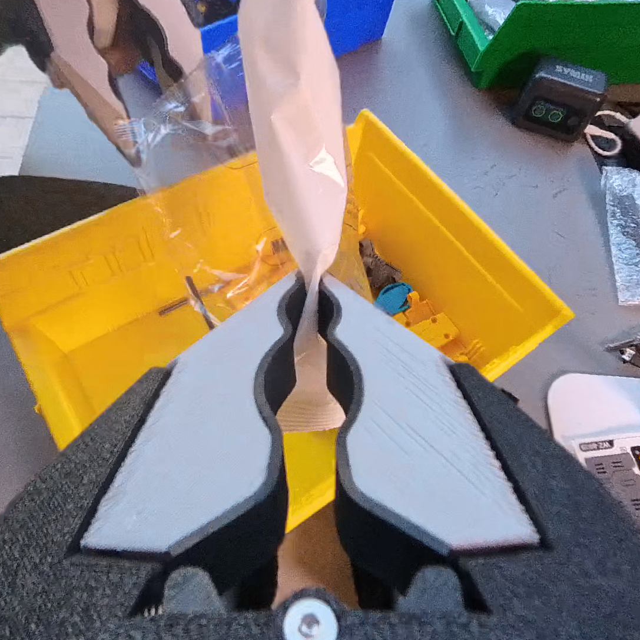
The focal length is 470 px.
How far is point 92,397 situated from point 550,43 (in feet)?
1.827

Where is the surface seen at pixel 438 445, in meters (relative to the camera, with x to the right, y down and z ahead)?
(0.019, 0.021, 0.078)

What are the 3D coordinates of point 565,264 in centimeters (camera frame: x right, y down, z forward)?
(22.6, -5.1, 44.0)

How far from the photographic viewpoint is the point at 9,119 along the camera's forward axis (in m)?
1.388

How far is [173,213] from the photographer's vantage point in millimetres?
322

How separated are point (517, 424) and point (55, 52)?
277 millimetres

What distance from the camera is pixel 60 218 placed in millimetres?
389

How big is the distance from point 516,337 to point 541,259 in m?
0.147

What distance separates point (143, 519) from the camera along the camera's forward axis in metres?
0.066

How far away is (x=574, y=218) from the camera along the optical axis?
468 mm

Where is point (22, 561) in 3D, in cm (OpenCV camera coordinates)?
(-3.9, 3.2, 6.1)

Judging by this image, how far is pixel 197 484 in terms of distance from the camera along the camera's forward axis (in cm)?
7.1

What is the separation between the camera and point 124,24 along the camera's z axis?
11.25 inches

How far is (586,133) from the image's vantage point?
0.522 m

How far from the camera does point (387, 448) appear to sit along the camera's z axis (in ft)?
0.256
